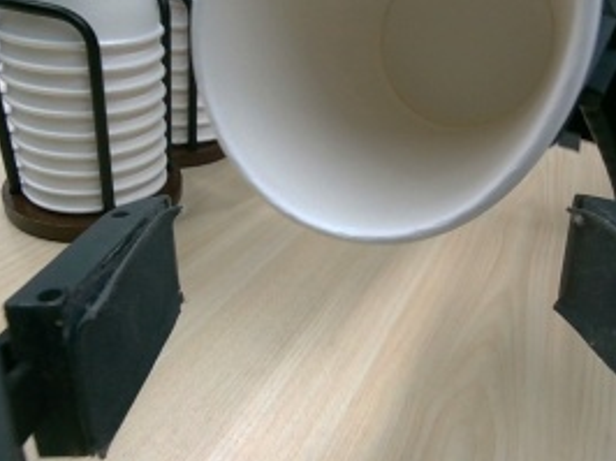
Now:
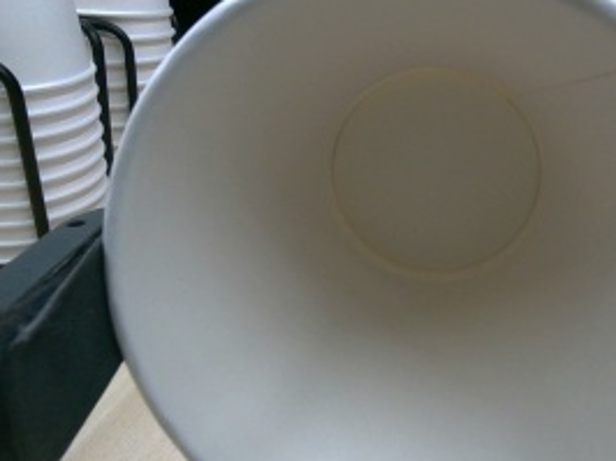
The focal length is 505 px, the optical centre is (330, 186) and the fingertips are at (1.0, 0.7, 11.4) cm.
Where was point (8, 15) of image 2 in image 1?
out of view
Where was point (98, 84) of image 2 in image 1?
[164, 46]
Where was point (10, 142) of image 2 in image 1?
[84, 94]
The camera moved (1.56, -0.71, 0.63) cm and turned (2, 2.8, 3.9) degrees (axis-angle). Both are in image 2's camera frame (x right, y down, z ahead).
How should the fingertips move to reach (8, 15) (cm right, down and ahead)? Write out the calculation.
Match in image 1: out of view, so can't triangulate
Depth ≈ 23.2 cm
Right of the camera ≈ -15.0 cm
Down from the camera ≈ -8.0 cm
Offset = (right, down, depth) - fingertips = (-15.0, -8.0, 23.2) - (1.0, 0.7, 11.4) = (-16.0, -8.7, 11.8) cm
Between the fingers? no
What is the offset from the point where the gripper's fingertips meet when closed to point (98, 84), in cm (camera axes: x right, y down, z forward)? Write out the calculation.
Match in image 1: (164, 46)
Lens distortion: small
Corrected for the turn = (164, 46) rotated by (-2, -2.8, -3.9) degrees = (129, 75)
Disparity in x = 129 - 98 = 31 px
Pixels from centre = 129 - 330 = -201 px
Depth = (focal length * move right - pixels from centre * move ahead) / disparity = (505 * 1.56 - (-201) * 0.63) / 31 = (787.8 - (-126.63)) / 31 = 914.43 / 31 = 29.5 cm
Right of the camera ≈ -13.7 cm
Down from the camera ≈ -6.0 cm
Offset = (right, down, depth) - fingertips = (-13.7, -6.0, 29.5) - (1.0, 0.7, 11.4) = (-14.7, -6.7, 18.1) cm
Between the fingers? no
